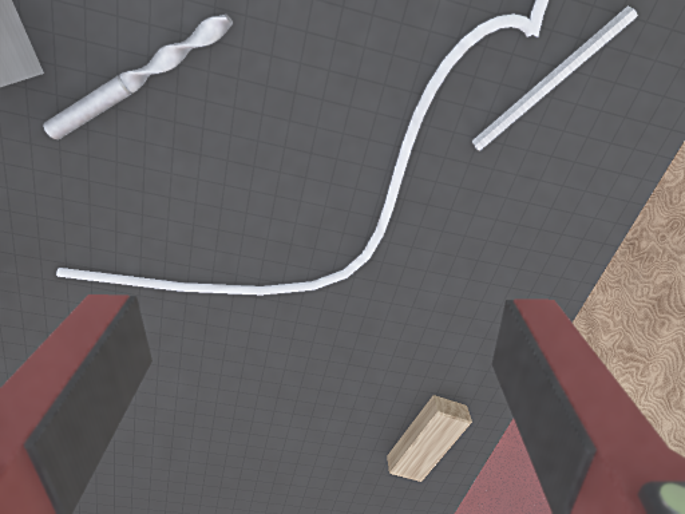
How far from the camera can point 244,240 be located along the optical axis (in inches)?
8.90

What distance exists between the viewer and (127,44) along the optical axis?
181mm

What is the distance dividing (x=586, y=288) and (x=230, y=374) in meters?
0.202

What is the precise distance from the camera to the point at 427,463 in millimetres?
294

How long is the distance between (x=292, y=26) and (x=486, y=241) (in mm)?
132

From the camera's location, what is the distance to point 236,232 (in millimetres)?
224

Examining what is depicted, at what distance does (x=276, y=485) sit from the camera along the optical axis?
12.73 inches

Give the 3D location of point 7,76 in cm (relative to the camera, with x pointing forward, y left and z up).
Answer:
(16.5, 11.8, 6.3)

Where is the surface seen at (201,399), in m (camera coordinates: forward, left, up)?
(0.279, 0.084, -0.085)

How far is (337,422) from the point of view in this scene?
0.293 m

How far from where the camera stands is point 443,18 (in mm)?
180

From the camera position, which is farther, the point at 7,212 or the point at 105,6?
the point at 7,212

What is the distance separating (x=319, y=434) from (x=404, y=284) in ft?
0.405

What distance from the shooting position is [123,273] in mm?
233

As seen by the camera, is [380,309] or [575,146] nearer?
[575,146]

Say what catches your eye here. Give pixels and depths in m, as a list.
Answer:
- block (428,438): 0.282 m

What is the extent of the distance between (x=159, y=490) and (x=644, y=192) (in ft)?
1.132

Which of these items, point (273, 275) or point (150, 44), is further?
point (273, 275)
